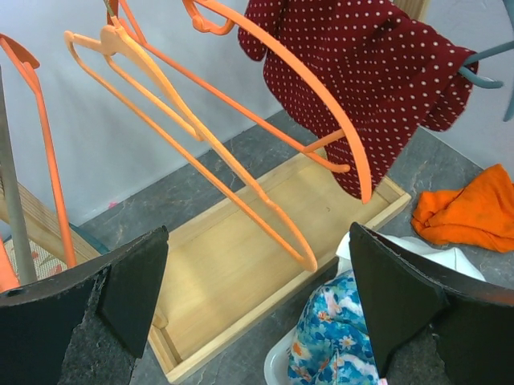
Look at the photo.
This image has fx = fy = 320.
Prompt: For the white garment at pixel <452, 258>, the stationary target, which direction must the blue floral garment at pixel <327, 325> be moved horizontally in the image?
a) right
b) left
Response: a

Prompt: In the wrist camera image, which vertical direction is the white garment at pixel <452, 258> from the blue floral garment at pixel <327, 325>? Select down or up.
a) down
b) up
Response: b

